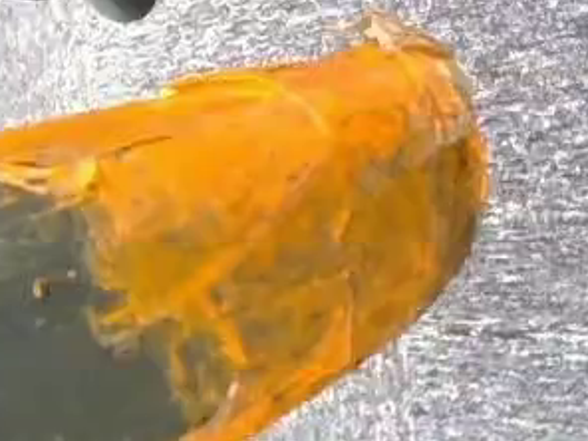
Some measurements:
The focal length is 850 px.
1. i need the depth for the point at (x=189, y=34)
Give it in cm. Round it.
89 cm from the camera.
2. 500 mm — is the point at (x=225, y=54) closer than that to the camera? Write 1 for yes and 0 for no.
0
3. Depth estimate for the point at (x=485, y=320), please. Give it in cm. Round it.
About 68 cm from the camera.
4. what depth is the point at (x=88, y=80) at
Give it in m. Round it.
1.04 m or so.
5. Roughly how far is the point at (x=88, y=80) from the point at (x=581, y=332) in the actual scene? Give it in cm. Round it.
They're about 67 cm apart.
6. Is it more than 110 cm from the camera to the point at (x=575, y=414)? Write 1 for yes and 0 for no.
0
